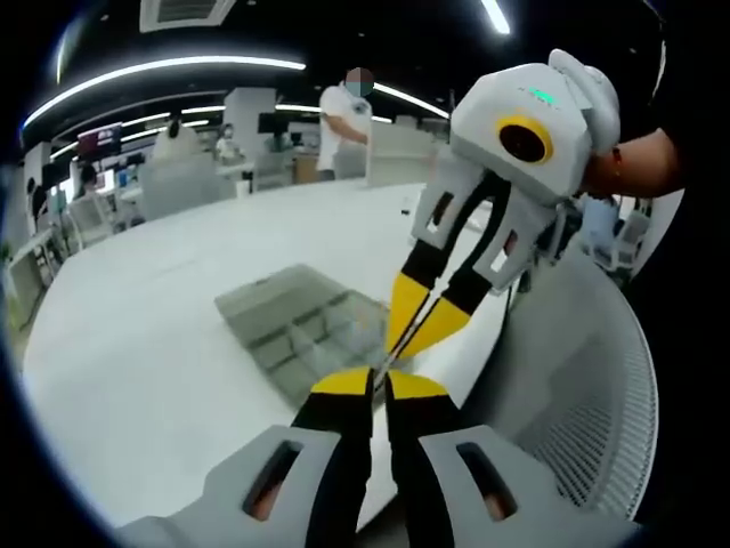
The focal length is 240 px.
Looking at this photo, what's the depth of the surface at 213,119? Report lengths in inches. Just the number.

135.0

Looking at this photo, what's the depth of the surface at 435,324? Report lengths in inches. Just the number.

5.2

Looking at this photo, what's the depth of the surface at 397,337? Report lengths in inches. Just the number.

5.4

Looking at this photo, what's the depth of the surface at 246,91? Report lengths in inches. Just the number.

133.7

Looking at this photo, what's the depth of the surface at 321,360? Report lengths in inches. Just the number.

8.9

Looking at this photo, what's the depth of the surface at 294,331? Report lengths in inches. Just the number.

9.9

